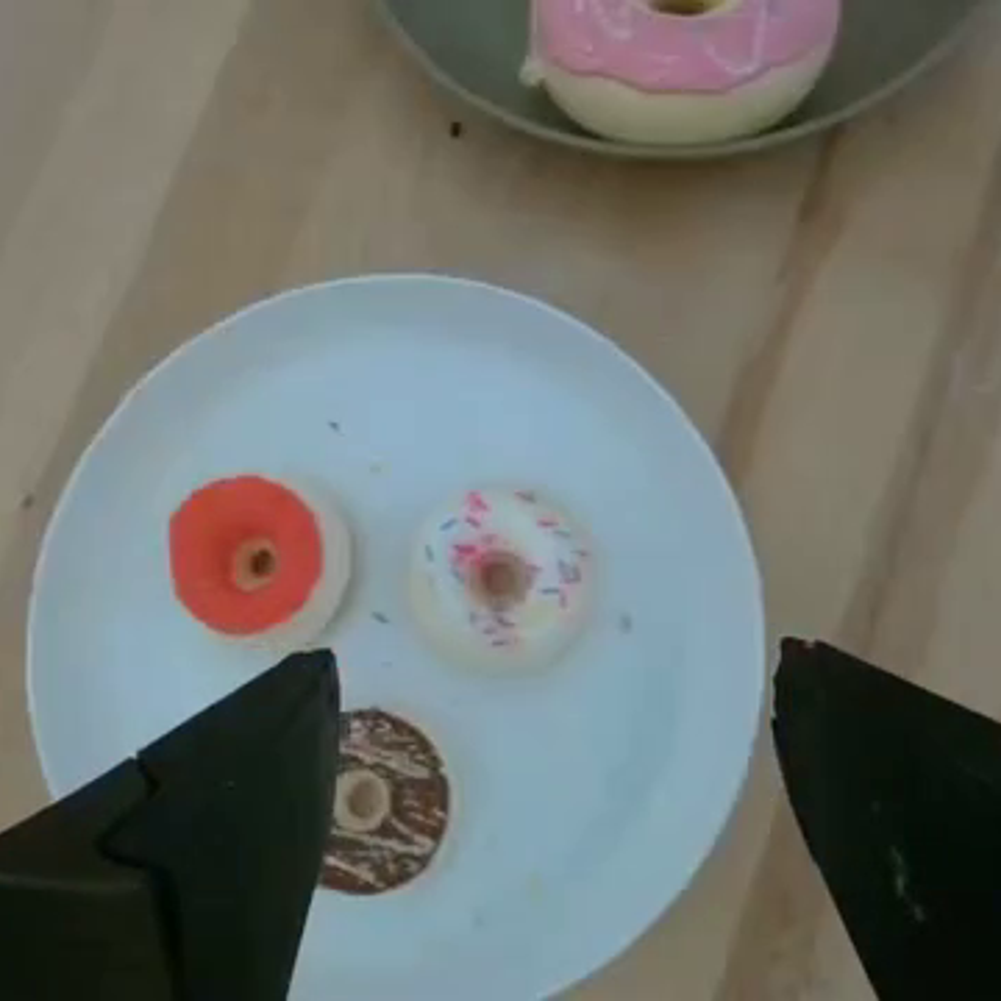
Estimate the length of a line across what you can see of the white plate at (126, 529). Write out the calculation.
Physical size ≈ 20.3 cm
Edges: (126, 395), (692, 875)
Apparent size = sqrt((692 - 126)^2 + (875 - 395)^2) = 742 px
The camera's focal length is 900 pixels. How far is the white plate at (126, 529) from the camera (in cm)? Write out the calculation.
Distance from the camera = focal length * physical size / apparent size = 900 * 20.3 / 742 = 24.6 cm
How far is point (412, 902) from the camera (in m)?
0.240
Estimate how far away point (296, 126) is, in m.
0.300
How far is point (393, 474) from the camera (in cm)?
26.4
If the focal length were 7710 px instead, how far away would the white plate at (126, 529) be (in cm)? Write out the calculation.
Distance from the camera = focal length * physical size / apparent size = 7710 * 20.3 / 742 = 210.9 cm
